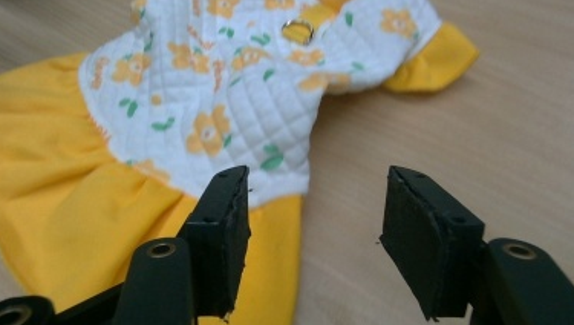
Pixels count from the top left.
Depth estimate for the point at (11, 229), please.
I'd say 6.6 inches.
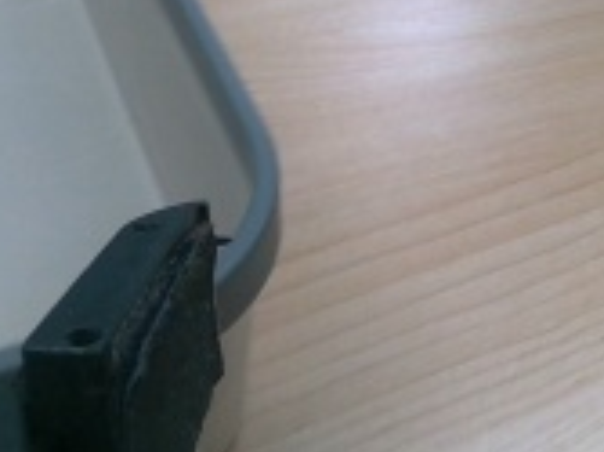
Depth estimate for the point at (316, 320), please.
I'd say 9.3 inches.
